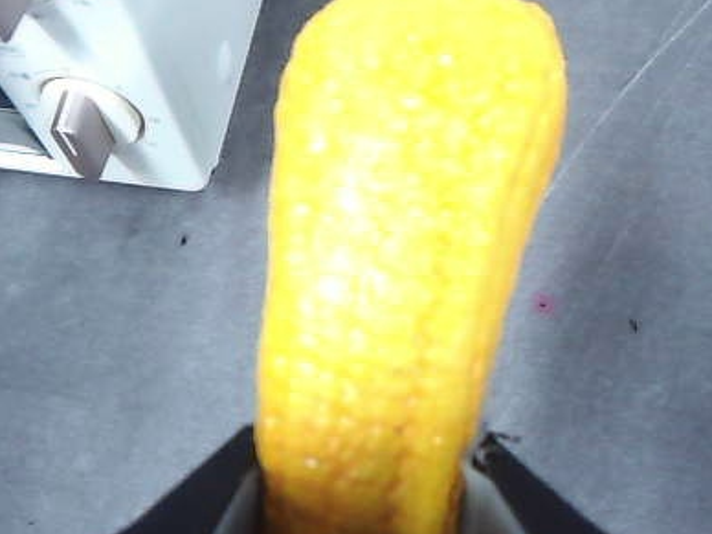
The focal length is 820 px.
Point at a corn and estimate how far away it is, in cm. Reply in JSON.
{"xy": [419, 111], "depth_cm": 9.7}
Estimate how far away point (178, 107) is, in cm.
29.3
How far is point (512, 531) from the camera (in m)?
0.091
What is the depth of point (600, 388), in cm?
33.0
